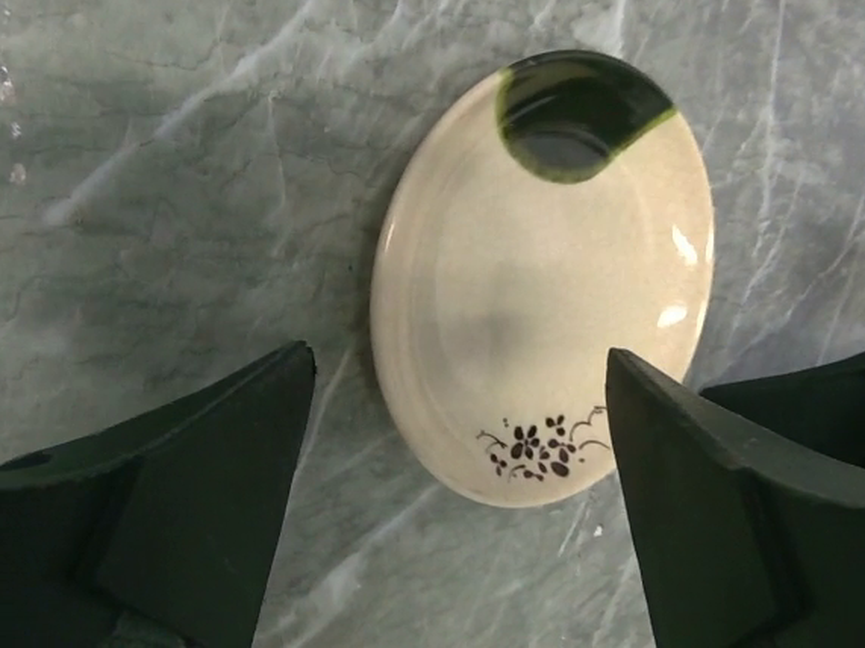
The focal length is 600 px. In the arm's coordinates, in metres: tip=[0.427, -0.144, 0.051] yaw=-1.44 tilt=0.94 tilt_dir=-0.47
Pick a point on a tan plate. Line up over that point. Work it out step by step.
Tan plate: at (547, 239)
Where the gripper would land: (404, 337)
Gap right in the picture ≈ 0.060 m
Gap up in the picture ≈ 0.025 m
Picture right, in the arm's axes = (cos(yaw), sin(yaw)) = (cos(-1.44), sin(-1.44)) = (0.130, -0.991)
Picture up, in the arm's axes = (-sin(yaw), cos(yaw)) = (0.991, 0.130)
Move = gap right × picture right + gap up × picture up = 0.060 × (0.130, -0.991) + 0.025 × (0.991, 0.130) = (0.033, -0.056) m
New position = tip + move = (0.427, -0.144) + (0.033, -0.056) = (0.460, -0.200) m
Length of the move = √(0.033² + (-0.056)²) = 0.065 m
Lined up to begin with (within 0.02 m)? 0.065 ≥ 0.02, so no
